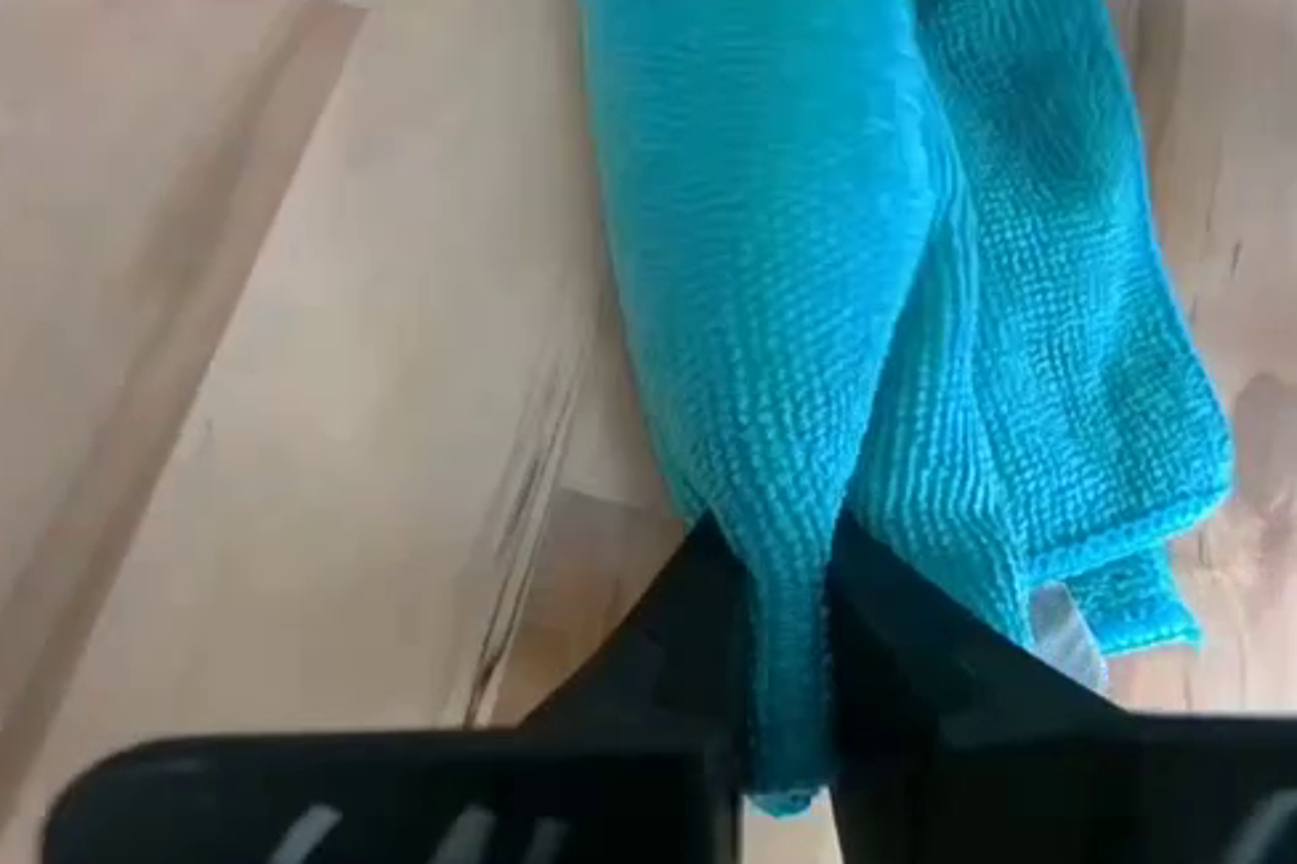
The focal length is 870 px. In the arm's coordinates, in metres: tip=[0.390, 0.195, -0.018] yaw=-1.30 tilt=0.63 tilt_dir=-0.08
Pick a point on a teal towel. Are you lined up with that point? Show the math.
Teal towel: pixel (915, 360)
Spot straight below the gripper: (775, 551)
Gap right in the picture ≈ 0.013 m
Gap up in the picture ≈ 0.022 m
Picture right, in the arm's axes = (cos(yaw), sin(yaw)) = (cos(-1.30), sin(-1.30)) = (0.267, -0.964)
Picture up, in the arm's axes = (-sin(yaw), cos(yaw)) = (0.964, 0.267)
Move = gap right × picture right + gap up × picture up = 0.013 × (0.267, -0.964) + 0.022 × (0.964, 0.267) = (0.025, -0.007) m
Target = tip + move = (0.390, 0.195) + (0.025, -0.007) = (0.415, 0.188) m
Length of the move = √(0.025² + (-0.007)²) = 0.026 m
Lined up (within 0.02 m)? 0.026 ≥ 0.02, so no
